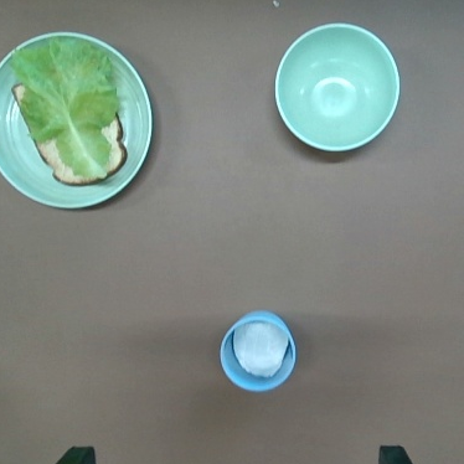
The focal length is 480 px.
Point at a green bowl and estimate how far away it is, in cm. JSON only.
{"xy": [338, 81], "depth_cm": 55.7}
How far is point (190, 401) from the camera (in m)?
0.61
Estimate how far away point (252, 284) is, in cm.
59.7
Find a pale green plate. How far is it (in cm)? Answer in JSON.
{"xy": [10, 145], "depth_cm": 57.0}
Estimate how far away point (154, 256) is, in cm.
59.5
